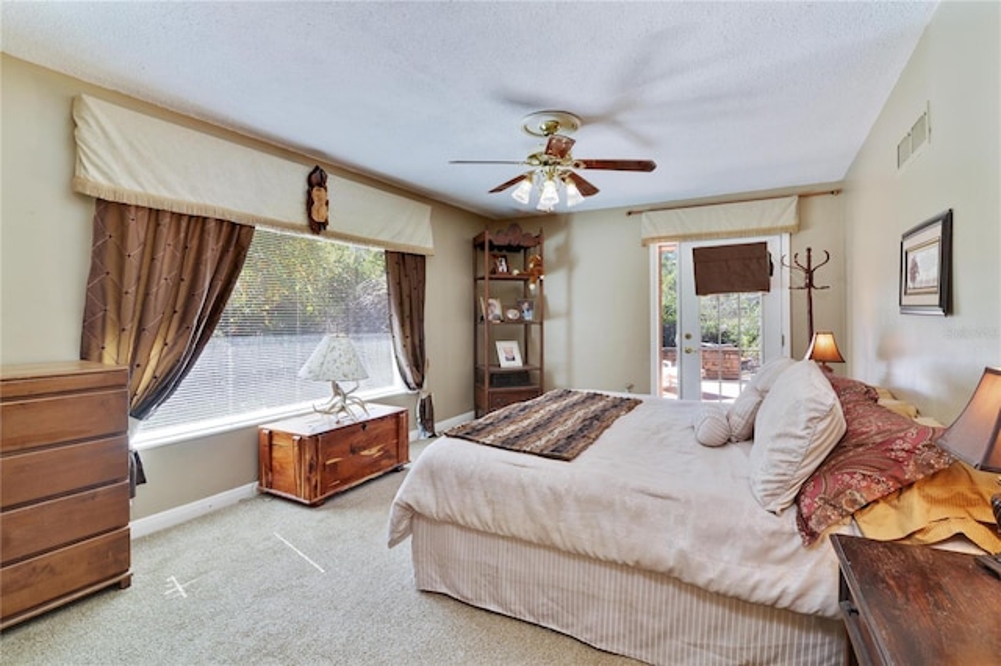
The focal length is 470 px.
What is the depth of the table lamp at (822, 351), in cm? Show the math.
Endpoints: (804, 357), (844, 357)
Real span ~ 27.4 cm
Span in pixels = 844 - 804 = 40 px
Distance = focal length * real span / span in pixels = 470 * 27.4 / 40 = 321.9 cm
